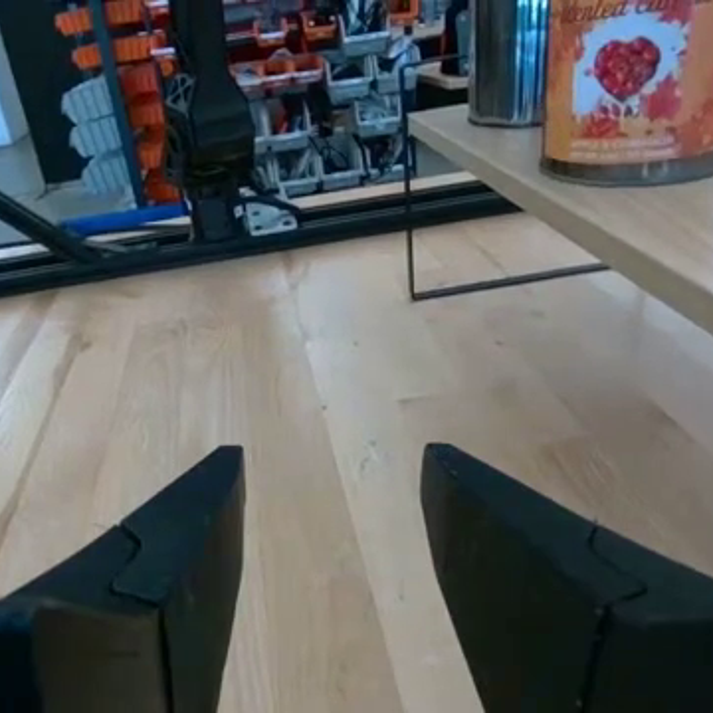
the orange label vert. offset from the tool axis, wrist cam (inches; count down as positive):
-3.2
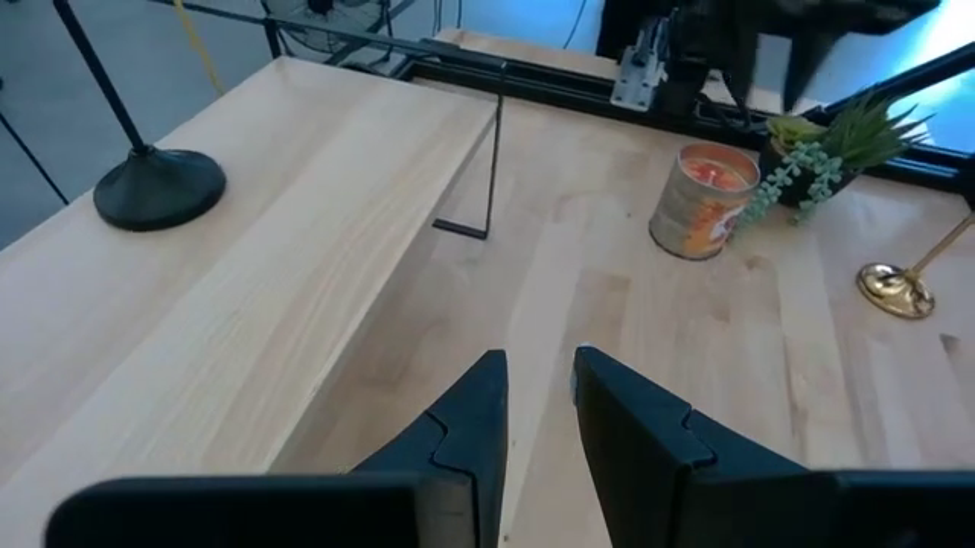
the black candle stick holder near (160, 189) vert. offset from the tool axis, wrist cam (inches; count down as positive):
-0.4
